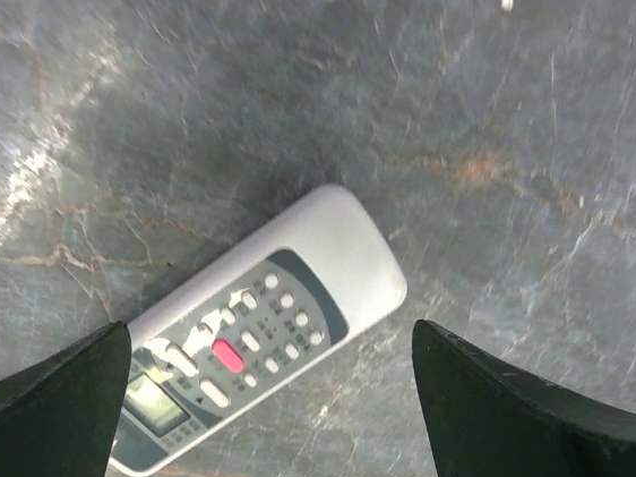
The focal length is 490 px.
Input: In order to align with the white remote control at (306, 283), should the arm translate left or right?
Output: Right
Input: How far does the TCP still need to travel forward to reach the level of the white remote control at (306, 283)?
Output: 2.4 centimeters
